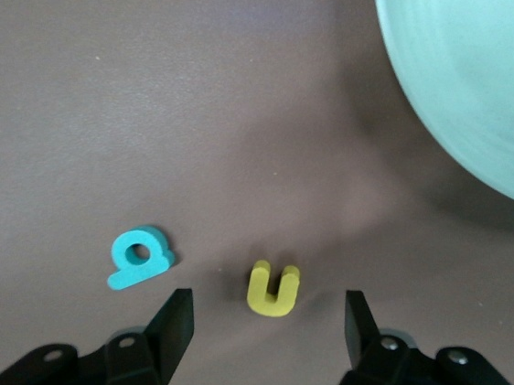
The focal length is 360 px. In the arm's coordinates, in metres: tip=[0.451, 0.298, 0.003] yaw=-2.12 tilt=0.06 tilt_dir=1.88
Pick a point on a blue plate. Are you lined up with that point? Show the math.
Blue plate: at (485, 33)
Going straight down, the gripper lands at: (272, 303)
Gap right in the image ≈ 0.090 m
Gap up in the image ≈ 0.119 m
Image right, in the arm's axes = (cos(yaw), sin(yaw)) = (cos(-2.12), sin(-2.12)) = (-0.522, -0.853)
Image up, in the arm's axes = (-sin(yaw), cos(yaw)) = (0.853, -0.522)
Move = gap right × image right + gap up × image up = 0.090 × (-0.522, -0.853) + 0.119 × (0.853, -0.522) = (0.055, -0.139) m
Goal = tip + move = (0.451, 0.298) + (0.055, -0.139) = (0.506, 0.159) m
Length of the move = √(0.055² + (-0.139)²) = 0.149 m
Lined up (within 0.02 m)? 0.149 ≥ 0.02, so no
